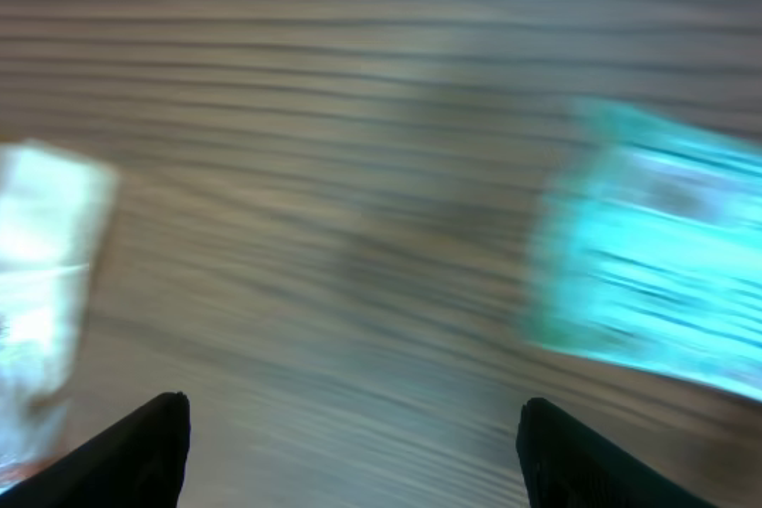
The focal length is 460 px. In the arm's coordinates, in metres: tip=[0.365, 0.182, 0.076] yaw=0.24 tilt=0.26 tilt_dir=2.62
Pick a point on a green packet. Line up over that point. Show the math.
Green packet: pixel (687, 282)
Where the gripper would land: (399, 290)
Offset right in the image ≈ 0.086 m
Offset up in the image ≈ 0.016 m
Image right, in the arm's axes = (cos(yaw), sin(yaw)) = (cos(0.24), sin(0.24)) = (0.971, 0.238)
Image up, in the arm's axes = (-sin(yaw), cos(yaw)) = (-0.238, 0.971)
Move = offset right × image right + offset up × image up = 0.086 × (0.971, 0.238) + 0.016 × (-0.238, 0.971) = (0.080, 0.036) m
Target = tip + move = (0.365, 0.182) + (0.080, 0.036) = (0.445, 0.218) m
Distance to move = √(0.080² + 0.036²) = 0.088 m
Lined up before moving (within 0.02 m)? 0.088 ≥ 0.02, so no
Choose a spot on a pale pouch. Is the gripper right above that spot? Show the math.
Pale pouch: pixel (7, 268)
Where the gripper would land: (399, 290)
Offset right in the image ≈ -0.160 m
Offset up in the image ≈ 0.004 m
Image right, in the arm's axes = (cos(yaw), sin(yaw)) = (cos(0.24), sin(0.24)) = (0.971, 0.238)
Image up, in the arm's axes = (-sin(yaw), cos(yaw)) = (-0.238, 0.971)
Move = offset right × image right + offset up × image up = -0.160 × (0.971, 0.238) + 0.004 × (-0.238, 0.971) = (-0.156, -0.034) m
Target = tip + move = (0.365, 0.182) + (-0.156, -0.034) = (0.209, 0.148) m
Distance to move = √((-0.156)² + (-0.034)²) = 0.160 m
Lined up (within 0.02 m)? 0.160 ≥ 0.02, so no
